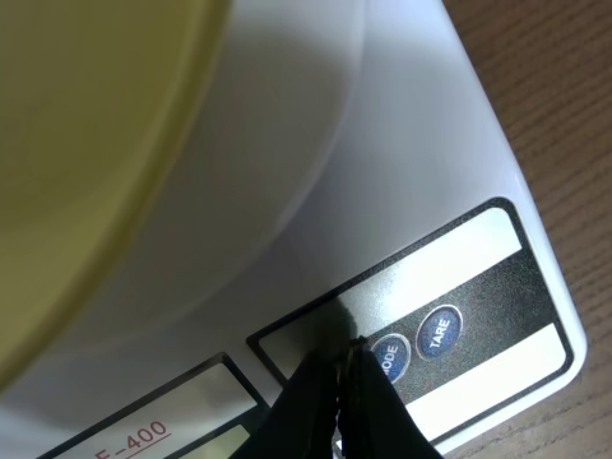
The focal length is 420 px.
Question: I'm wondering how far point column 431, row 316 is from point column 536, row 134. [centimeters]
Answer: 5.7

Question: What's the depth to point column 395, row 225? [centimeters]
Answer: 9.0

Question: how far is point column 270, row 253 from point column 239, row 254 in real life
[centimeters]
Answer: 0.8

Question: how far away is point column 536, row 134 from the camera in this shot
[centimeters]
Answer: 10.6

